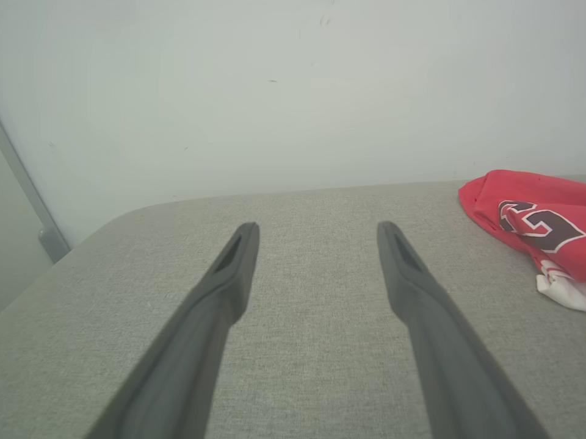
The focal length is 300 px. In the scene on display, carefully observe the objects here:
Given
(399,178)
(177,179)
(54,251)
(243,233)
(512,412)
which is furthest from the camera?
(54,251)

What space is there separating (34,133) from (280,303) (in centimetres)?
73.7

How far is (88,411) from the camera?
225 mm

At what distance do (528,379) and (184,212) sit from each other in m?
0.465

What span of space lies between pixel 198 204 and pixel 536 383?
47.6 centimetres

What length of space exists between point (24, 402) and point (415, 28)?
2.263ft

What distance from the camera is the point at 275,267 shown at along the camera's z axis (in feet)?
1.044

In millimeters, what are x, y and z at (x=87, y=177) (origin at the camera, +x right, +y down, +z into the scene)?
(-472, -99, 729)

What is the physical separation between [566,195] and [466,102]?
0.342 metres

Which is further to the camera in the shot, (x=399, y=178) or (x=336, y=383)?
(x=399, y=178)

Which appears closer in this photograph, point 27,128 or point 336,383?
point 336,383

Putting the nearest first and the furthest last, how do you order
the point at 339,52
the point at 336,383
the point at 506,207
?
the point at 336,383, the point at 506,207, the point at 339,52

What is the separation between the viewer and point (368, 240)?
335mm

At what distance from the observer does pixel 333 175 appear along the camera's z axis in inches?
25.71

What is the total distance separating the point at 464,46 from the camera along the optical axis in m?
0.498

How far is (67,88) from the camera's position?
62.7cm

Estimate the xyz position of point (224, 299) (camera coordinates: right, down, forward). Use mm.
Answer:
(-18, 21, 80)

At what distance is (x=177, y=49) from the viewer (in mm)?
567

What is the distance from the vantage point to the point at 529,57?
1.608ft

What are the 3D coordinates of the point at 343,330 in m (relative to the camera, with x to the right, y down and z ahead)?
(0.041, 0.090, 0.240)

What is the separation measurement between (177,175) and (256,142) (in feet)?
0.667

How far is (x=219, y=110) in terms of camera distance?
2.016 feet

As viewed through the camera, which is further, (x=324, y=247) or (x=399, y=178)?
(x=399, y=178)
